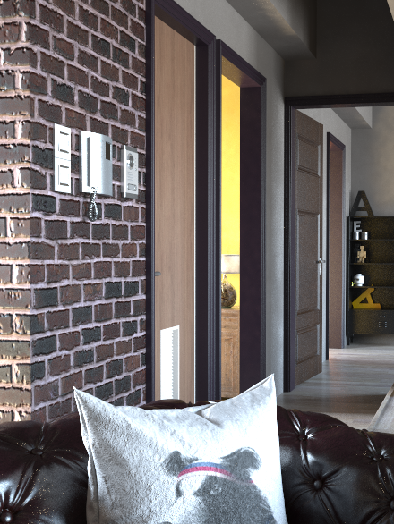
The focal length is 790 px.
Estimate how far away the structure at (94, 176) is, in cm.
338.0
